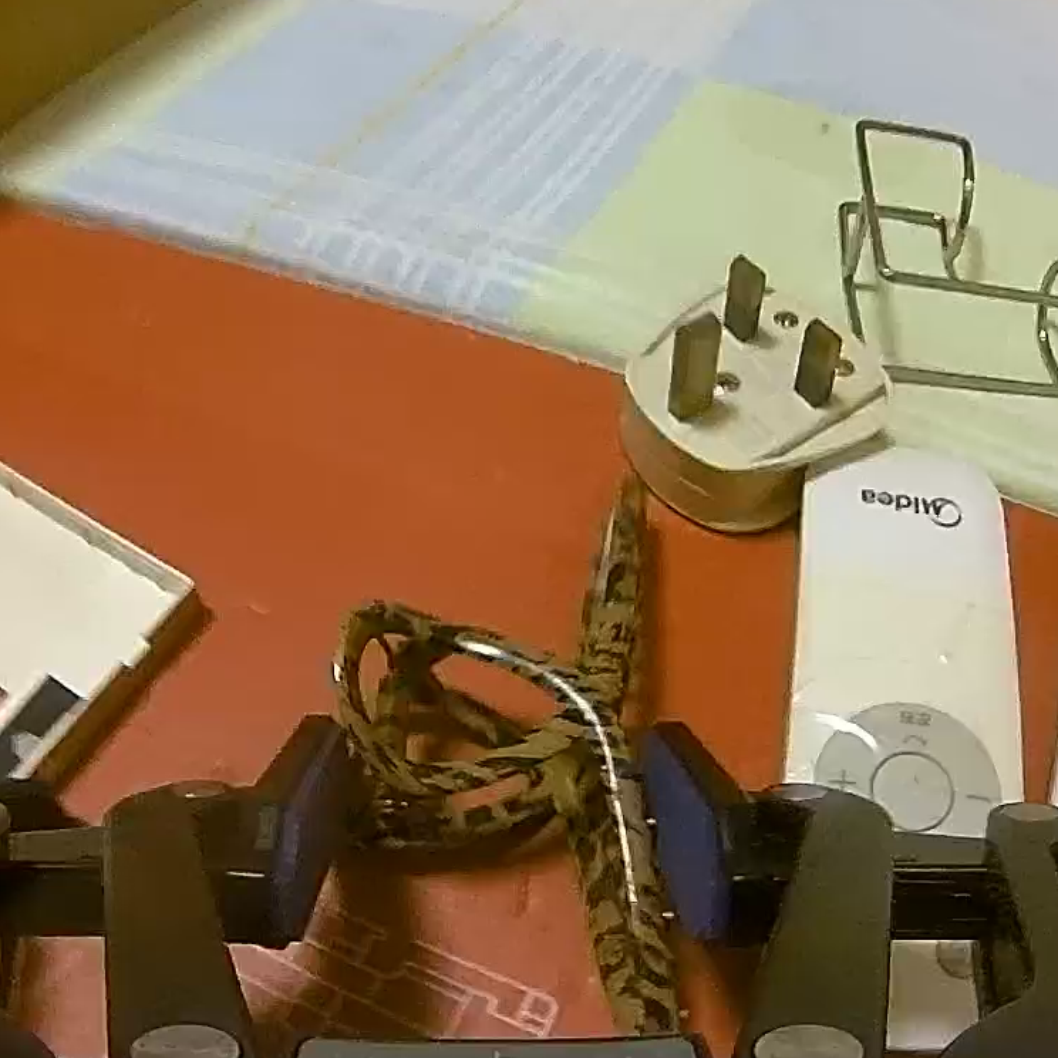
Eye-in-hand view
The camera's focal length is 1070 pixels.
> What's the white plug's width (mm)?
47 mm
